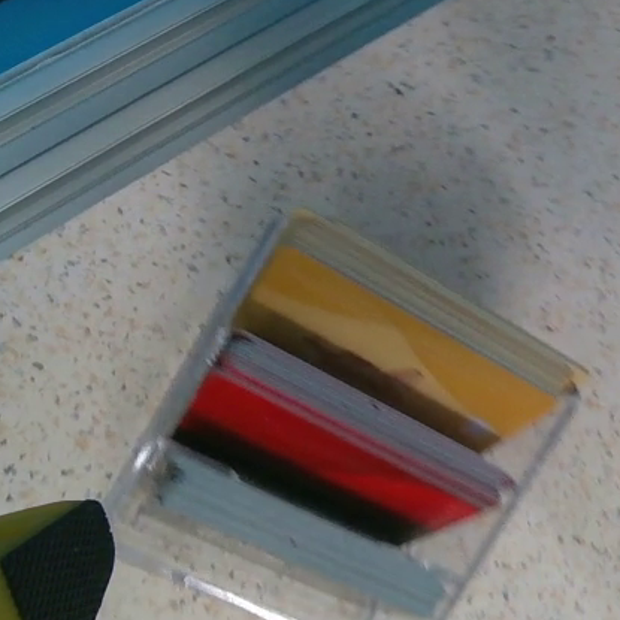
If the end effector travels 24 millimetres straight along where it's pointed, does it stop short of the credit cards at (353, 441)? Return a boolean. true
Are you pointing at the credit cards at (353, 441) closely enough that the miss is under 41 millimetres? Return a boolean. true
